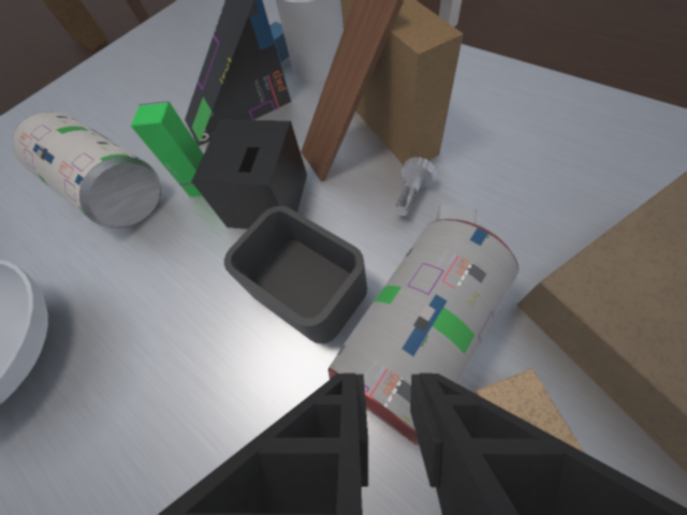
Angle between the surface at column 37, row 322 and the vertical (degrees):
16°
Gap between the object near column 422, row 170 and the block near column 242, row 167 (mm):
85 millimetres
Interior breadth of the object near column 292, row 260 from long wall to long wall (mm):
53 millimetres
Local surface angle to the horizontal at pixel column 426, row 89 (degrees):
90°
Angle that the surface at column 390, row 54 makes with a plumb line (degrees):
0°
